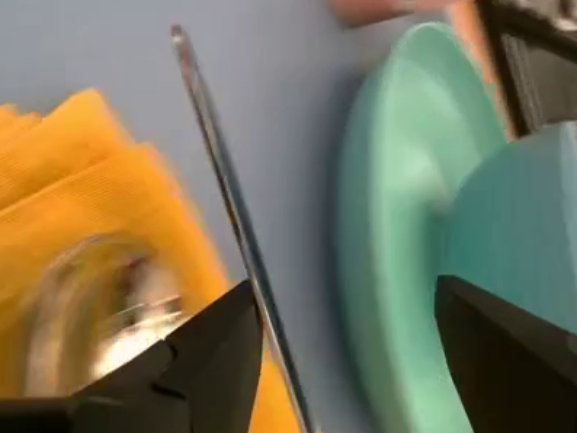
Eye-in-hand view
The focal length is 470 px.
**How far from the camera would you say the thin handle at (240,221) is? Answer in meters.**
about 0.161 m

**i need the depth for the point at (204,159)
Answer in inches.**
about 6.0 in

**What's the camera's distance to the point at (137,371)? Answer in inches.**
about 2.6 in

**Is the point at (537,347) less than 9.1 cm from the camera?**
yes

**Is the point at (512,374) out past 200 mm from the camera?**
no

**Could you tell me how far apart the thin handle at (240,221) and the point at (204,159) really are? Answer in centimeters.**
about 2.5 cm

